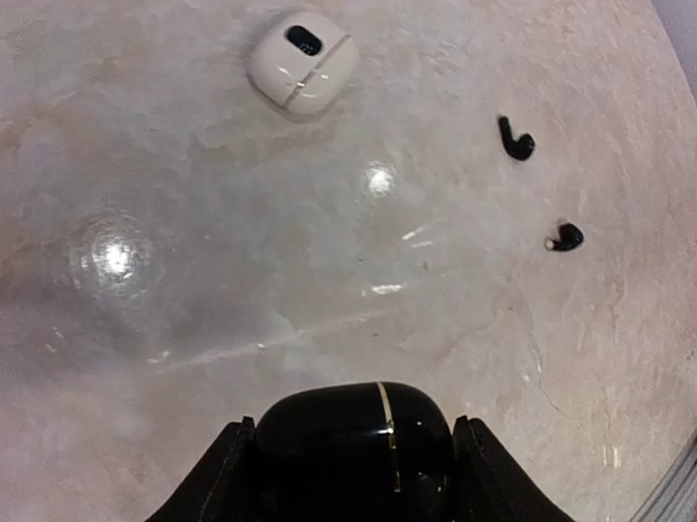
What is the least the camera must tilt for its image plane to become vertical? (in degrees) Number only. 65
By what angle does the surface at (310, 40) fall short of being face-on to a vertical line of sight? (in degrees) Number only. 3
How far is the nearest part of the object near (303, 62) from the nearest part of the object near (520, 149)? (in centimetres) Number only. 11.0
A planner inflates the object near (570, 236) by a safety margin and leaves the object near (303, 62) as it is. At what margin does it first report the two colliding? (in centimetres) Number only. 16.4
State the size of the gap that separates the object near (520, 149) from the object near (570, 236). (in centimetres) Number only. 5.3
